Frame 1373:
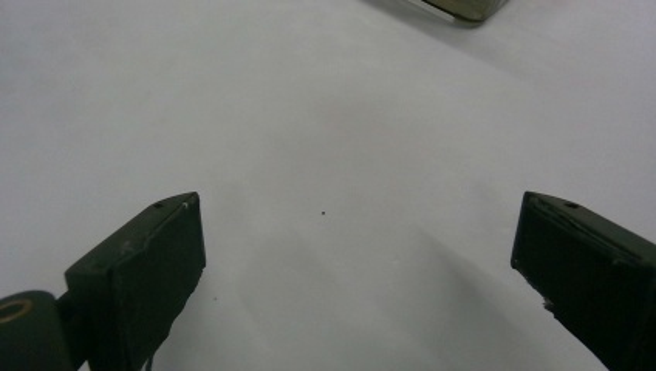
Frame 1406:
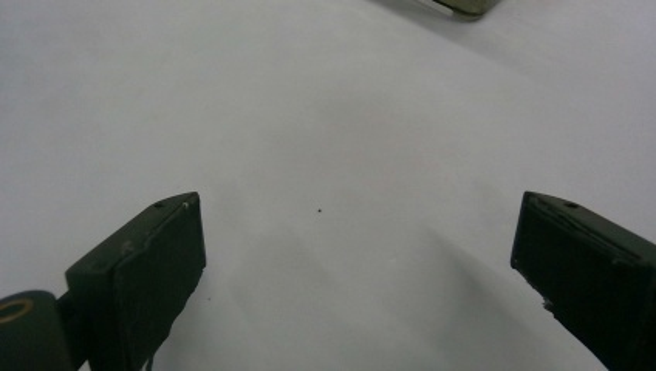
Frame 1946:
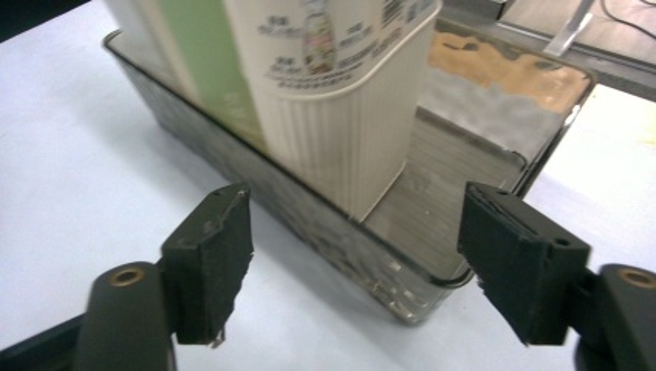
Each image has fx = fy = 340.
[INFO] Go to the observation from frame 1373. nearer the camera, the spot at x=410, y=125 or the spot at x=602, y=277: The spot at x=602, y=277
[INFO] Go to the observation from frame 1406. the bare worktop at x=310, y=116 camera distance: 14.4 cm
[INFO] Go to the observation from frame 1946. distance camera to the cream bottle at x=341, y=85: 11.5 cm
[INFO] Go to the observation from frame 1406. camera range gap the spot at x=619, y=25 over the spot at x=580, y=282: 11.3 cm
